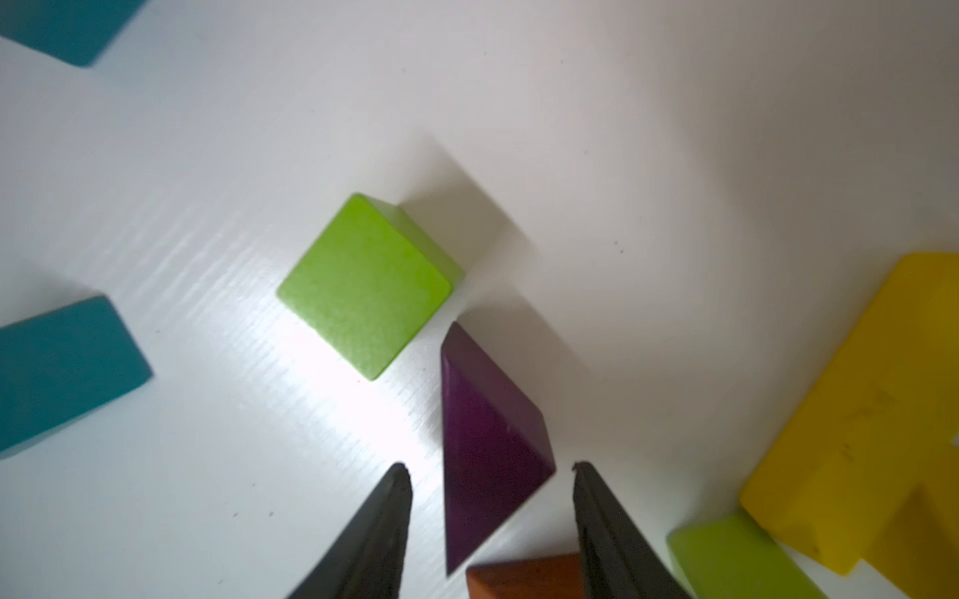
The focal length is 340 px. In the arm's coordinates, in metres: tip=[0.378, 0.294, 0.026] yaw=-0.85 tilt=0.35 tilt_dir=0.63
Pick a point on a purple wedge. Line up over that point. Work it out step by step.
Purple wedge: pixel (488, 445)
Spot straight below the gripper: (489, 484)
Gap right in the picture ≈ 0.000 m
Gap up in the picture ≈ 0.016 m
Picture right, in the arm's axes = (cos(yaw), sin(yaw)) = (cos(-0.85), sin(-0.85)) = (0.660, -0.751)
Picture up, in the arm's axes = (-sin(yaw), cos(yaw)) = (0.751, 0.660)
Move = gap right × picture right + gap up × picture up = 0.000 × (0.660, -0.751) + 0.016 × (0.751, 0.660) = (0.012, 0.011) m
New position = tip + move = (0.378, 0.294) + (0.012, 0.011) = (0.390, 0.305) m
Length of the move = √(0.012² + 0.011²) = 0.016 m
Lined up already (within 0.02 m)? 0.016 < 0.02, so yes
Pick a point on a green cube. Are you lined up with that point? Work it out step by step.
Green cube: pixel (363, 285)
Spot straight below the gripper: (489, 484)
Gap right in the picture ≈ -0.029 m
Gap up in the picture ≈ 0.053 m
Picture right, in the arm's axes = (cos(yaw), sin(yaw)) = (cos(-0.85), sin(-0.85)) = (0.660, -0.751)
Picture up, in the arm's axes = (-sin(yaw), cos(yaw)) = (0.751, 0.660)
Move = gap right × picture right + gap up × picture up = -0.029 × (0.660, -0.751) + 0.053 × (0.751, 0.660) = (0.021, 0.057) m
New position = tip + move = (0.378, 0.294) + (0.021, 0.057) = (0.399, 0.351) m
Length of the move = √(0.021² + 0.057²) = 0.061 m
Lined up (within 0.02 m)? 0.061 ≥ 0.02, so no
